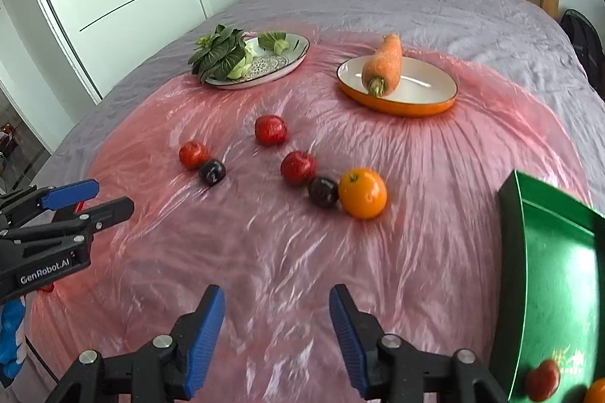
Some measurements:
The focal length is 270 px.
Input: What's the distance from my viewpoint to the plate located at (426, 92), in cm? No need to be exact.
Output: Its depth is about 28 centimeters.
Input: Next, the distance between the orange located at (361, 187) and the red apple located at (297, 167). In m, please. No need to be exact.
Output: That's roughly 0.06 meters.
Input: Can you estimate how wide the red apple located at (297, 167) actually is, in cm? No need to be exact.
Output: Around 3 centimeters across.
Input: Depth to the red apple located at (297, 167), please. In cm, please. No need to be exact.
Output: I'd estimate 23 centimeters.
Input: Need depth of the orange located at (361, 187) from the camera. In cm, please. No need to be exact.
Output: The depth is 19 centimeters.
